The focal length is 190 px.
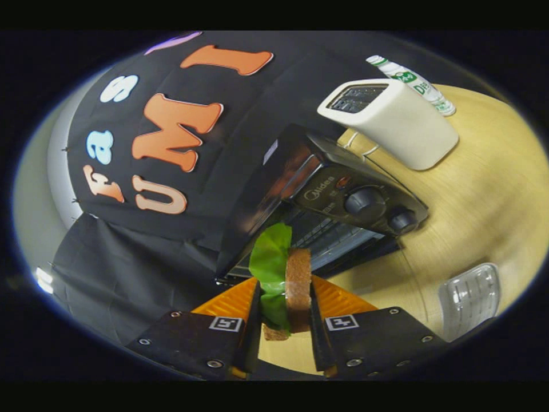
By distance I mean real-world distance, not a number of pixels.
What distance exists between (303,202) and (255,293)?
91 mm

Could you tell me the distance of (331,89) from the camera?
0.427m

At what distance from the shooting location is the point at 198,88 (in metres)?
0.409

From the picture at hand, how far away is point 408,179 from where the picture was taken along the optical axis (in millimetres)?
243

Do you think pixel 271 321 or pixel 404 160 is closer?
pixel 271 321

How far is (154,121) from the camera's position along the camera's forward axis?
1.542 feet

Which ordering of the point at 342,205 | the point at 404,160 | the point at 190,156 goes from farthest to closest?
the point at 190,156 > the point at 404,160 > the point at 342,205

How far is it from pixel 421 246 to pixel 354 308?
18.8 cm

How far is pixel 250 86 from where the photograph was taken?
0.425m

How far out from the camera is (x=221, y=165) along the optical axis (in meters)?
0.641

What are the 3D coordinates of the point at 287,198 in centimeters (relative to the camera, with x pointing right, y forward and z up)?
(1.1, 16.1, 0.8)

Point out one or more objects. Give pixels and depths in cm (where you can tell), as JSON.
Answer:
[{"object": "black toaster oven", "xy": [325, 200], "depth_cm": 15.6}, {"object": "sandwich", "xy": [295, 286], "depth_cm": 9.9}, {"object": "wooden table", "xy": [485, 194]}, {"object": "plastic bottle", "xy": [414, 82]}, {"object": "wire rack", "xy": [322, 237]}, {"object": "green lettuce leaf", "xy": [271, 257]}]

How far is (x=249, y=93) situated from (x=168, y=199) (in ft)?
2.006

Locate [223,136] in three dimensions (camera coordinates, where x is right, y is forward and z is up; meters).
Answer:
(-0.165, 0.548, 0.255)

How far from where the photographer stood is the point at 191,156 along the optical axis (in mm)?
596

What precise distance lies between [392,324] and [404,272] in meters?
0.198

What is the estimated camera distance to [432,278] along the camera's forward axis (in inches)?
5.97

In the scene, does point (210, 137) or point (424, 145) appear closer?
point (424, 145)
